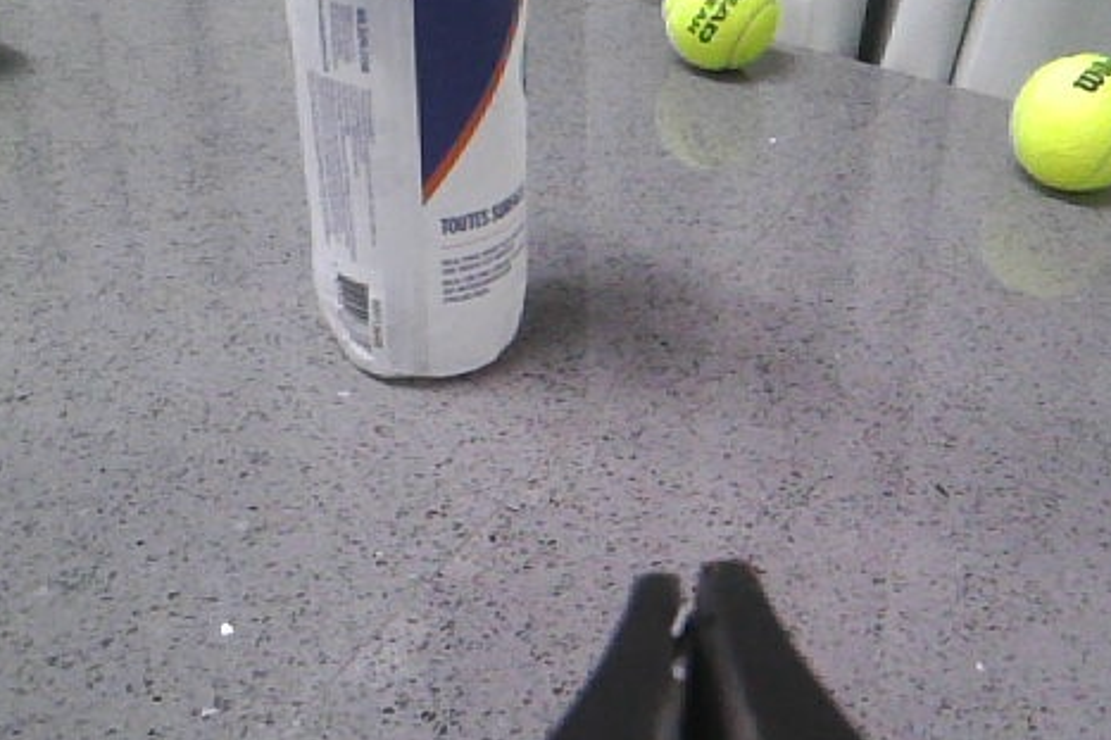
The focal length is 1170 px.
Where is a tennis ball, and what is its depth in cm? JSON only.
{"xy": [1083, 113], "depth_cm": 56.2}
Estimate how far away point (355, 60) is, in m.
0.339
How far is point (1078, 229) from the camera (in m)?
0.569
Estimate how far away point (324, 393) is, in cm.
40.5
